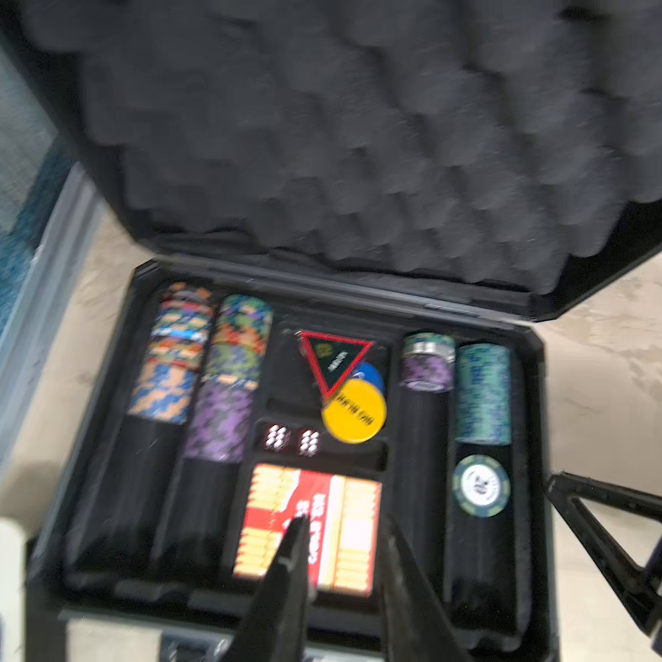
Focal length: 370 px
To center on the open black case near <538, 428>, the arm must translate right.
Along where the gripper points, the separation between its tips and the open black case near <538, 428> is 146 mm.
